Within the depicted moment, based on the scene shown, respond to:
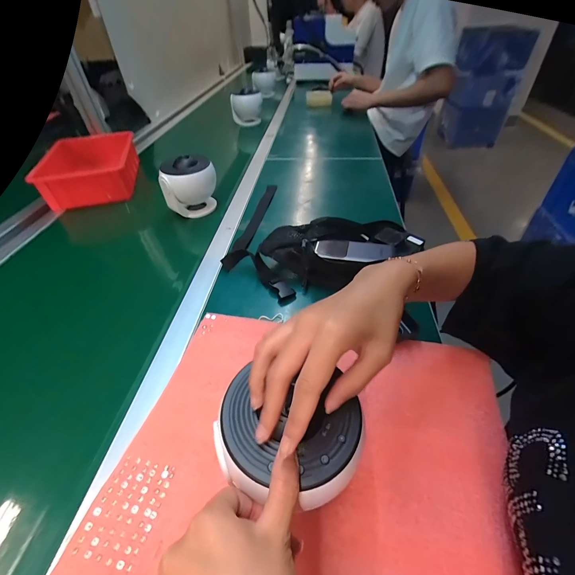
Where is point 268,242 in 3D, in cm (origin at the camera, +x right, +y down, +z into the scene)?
(-3.1, -7.5, 49.1)

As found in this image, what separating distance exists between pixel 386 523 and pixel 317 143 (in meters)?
1.087

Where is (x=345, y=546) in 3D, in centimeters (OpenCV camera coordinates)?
(4.8, 21.7, 24.4)

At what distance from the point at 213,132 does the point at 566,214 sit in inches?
58.46

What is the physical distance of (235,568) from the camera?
0.136m

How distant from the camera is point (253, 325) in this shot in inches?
16.45

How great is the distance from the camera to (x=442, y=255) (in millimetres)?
282

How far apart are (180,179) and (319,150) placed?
25.08 inches

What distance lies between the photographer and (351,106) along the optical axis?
1268 millimetres

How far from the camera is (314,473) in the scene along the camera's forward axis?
19.1cm

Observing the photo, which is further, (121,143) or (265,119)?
(265,119)

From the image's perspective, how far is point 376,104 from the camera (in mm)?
1193

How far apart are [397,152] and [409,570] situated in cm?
139.9

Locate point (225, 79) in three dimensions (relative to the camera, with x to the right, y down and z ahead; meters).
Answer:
(-0.466, -1.581, 2.211)

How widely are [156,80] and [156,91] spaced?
42 millimetres

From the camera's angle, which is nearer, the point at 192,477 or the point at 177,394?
the point at 192,477

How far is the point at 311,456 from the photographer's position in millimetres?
198

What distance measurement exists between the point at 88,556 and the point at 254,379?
8.52 inches

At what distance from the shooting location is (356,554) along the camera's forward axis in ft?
0.789

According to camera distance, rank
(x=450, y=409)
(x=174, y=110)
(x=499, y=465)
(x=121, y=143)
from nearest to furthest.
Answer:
(x=499, y=465)
(x=450, y=409)
(x=121, y=143)
(x=174, y=110)

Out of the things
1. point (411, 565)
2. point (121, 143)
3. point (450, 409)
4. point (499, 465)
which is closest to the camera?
point (411, 565)

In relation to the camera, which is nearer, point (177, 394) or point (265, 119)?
point (177, 394)

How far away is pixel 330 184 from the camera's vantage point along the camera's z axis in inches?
30.19
